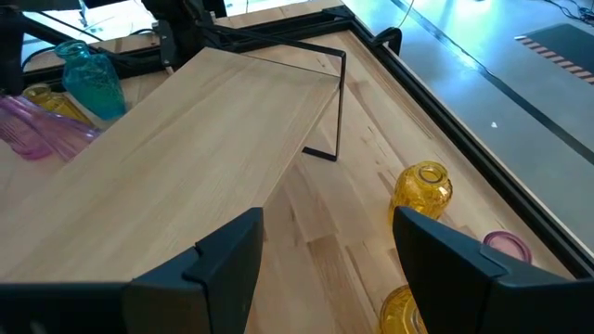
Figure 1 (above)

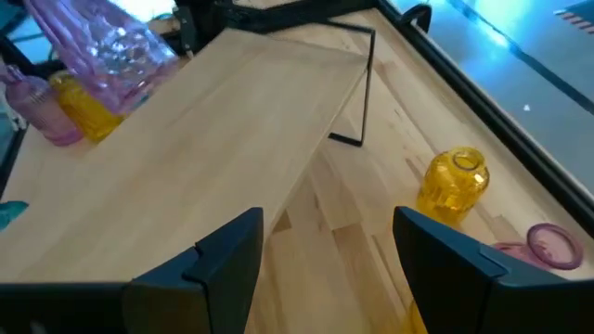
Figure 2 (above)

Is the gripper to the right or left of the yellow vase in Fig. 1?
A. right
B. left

B

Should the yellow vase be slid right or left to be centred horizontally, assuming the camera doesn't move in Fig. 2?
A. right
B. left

B

